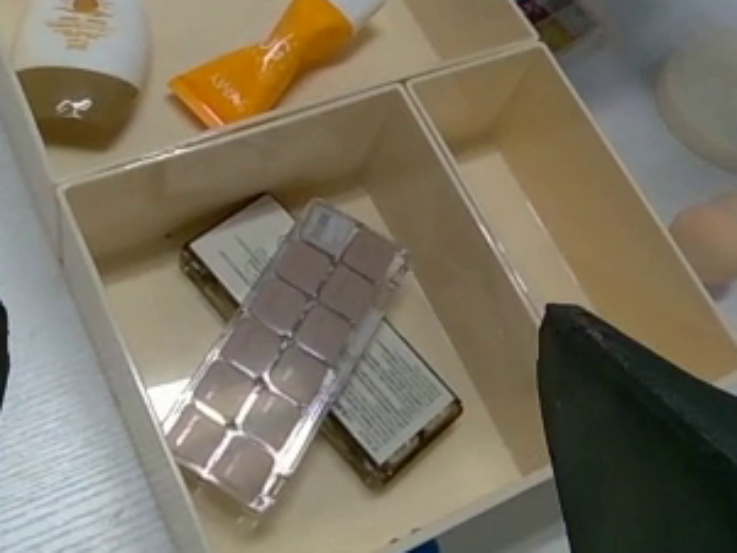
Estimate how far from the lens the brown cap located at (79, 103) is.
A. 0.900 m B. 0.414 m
B
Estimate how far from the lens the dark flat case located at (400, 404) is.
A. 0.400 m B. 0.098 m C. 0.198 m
A
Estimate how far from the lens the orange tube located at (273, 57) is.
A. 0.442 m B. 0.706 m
A
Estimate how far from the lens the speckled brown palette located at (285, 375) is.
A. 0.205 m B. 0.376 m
B
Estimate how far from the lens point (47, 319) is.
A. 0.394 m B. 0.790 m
A
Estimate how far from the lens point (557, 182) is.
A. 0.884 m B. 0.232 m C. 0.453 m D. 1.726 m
C
